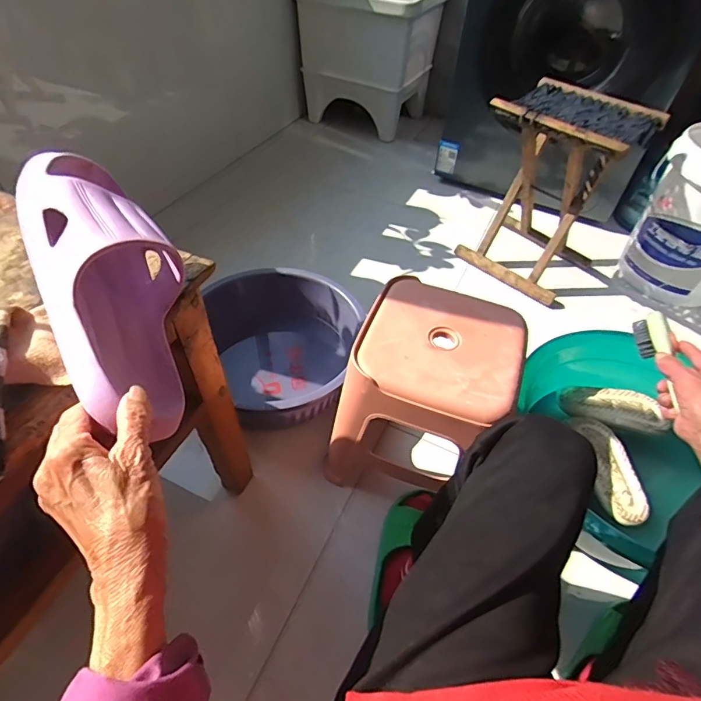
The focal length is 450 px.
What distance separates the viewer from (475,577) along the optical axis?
34.0 cm

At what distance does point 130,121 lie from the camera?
193.4 cm

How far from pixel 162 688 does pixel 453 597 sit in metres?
0.207

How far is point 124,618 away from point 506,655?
25.3 cm

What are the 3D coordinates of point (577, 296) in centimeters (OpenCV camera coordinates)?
(64.3, -15.4, 126.9)

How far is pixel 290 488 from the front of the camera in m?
0.819

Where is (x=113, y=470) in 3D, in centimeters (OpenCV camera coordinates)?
(-14.0, 7.1, 26.5)

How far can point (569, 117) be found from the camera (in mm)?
1021

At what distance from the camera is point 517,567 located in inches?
13.19

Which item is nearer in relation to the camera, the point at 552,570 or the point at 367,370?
the point at 552,570

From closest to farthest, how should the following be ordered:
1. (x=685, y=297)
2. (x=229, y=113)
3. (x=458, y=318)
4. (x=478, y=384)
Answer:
(x=478, y=384)
(x=458, y=318)
(x=685, y=297)
(x=229, y=113)

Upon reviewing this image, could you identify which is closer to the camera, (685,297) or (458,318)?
(458,318)

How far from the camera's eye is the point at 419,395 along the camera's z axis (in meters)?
0.613

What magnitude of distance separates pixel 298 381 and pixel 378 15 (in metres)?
1.234

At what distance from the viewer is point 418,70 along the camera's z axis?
5.605ft

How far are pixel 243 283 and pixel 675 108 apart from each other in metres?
1.057

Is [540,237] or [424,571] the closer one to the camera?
[424,571]

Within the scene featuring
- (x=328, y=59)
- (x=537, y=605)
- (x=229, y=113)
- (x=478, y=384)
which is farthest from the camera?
(x=229, y=113)

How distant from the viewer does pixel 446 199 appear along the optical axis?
1.494 metres

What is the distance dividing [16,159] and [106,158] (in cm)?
40.2

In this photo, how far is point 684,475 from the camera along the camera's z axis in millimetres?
806

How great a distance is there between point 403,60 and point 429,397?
142.3cm

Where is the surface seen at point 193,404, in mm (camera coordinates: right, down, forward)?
(-199, 68, 566)
